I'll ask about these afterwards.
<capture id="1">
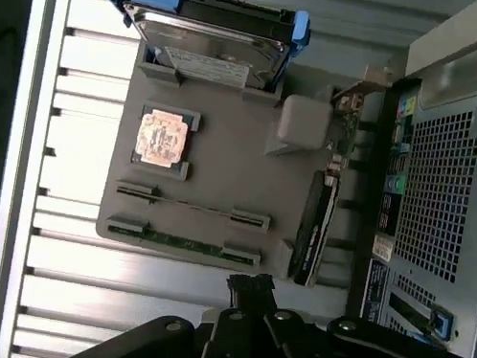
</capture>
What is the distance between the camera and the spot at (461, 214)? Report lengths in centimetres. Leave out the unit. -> 23.6
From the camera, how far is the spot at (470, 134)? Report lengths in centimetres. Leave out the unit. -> 23.8
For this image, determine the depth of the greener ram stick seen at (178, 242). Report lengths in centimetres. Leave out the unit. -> 34.6
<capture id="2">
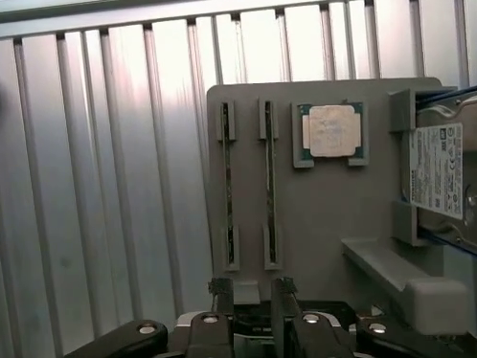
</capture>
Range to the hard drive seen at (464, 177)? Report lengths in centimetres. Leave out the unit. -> 23.5
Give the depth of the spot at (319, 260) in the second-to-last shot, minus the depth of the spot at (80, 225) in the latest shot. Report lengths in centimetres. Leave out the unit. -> -4.8
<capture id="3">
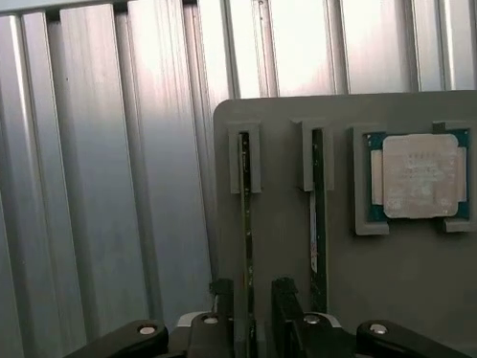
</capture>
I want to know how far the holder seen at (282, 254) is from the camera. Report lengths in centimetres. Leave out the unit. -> 20.8
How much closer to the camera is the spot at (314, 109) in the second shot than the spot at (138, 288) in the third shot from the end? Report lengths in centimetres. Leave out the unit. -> 5.4
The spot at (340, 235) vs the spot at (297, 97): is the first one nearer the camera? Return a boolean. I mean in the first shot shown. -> false
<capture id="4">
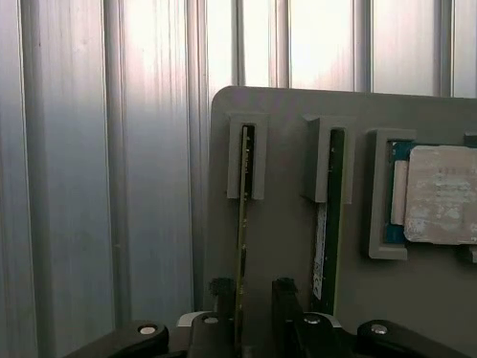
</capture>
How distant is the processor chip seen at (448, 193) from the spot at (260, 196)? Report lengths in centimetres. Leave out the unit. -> 8.3
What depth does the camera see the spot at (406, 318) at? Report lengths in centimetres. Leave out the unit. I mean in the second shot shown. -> 21.3
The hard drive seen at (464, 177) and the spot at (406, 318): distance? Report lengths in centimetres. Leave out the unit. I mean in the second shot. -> 9.4
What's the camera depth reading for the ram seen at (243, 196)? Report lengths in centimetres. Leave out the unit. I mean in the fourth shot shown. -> 15.1
